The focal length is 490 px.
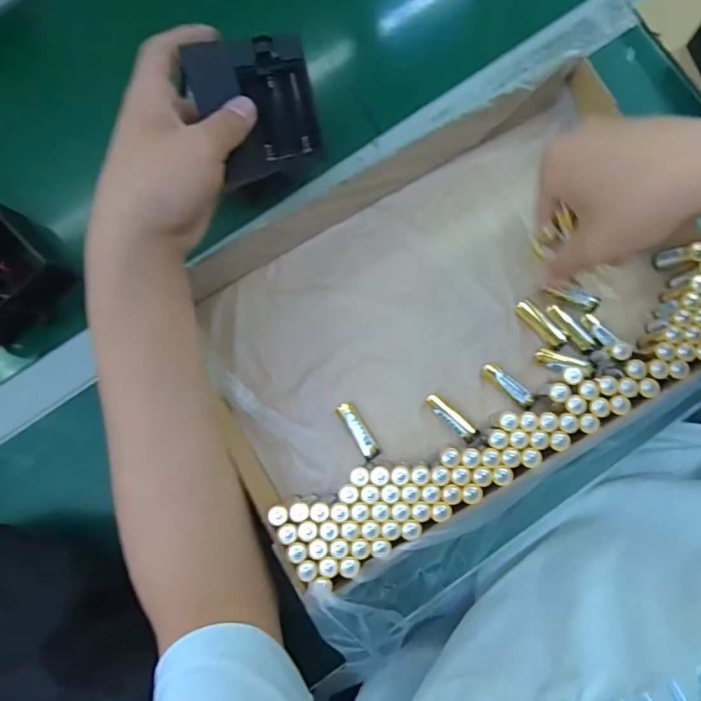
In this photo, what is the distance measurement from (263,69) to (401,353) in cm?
22.0

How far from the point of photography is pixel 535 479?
12.92 inches

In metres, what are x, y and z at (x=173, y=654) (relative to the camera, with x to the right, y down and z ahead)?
(-0.101, 0.180, 0.304)

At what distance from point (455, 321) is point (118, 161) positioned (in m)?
0.247

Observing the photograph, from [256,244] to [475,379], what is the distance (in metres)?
0.207

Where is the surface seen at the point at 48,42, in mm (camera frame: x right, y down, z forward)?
(-298, -312, 552)

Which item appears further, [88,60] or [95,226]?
[88,60]

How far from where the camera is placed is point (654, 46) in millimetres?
404

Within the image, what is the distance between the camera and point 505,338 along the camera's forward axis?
386 millimetres

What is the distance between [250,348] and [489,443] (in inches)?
8.05

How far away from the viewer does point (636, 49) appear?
40.7 cm

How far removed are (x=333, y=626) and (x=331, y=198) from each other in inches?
11.94

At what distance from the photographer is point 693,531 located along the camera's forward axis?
28.4 cm

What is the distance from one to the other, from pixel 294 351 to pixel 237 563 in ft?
0.522

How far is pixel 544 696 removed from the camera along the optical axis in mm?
215

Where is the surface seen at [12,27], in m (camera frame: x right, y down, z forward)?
(-0.310, -0.303, 0.517)

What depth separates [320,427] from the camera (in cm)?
39.7

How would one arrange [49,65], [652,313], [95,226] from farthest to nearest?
[49,65]
[652,313]
[95,226]

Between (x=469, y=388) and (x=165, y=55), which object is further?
(x=469, y=388)

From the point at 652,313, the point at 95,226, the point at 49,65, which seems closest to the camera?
the point at 95,226

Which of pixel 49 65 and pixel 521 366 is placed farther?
pixel 49 65

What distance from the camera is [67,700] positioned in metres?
0.320

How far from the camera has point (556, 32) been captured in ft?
1.393
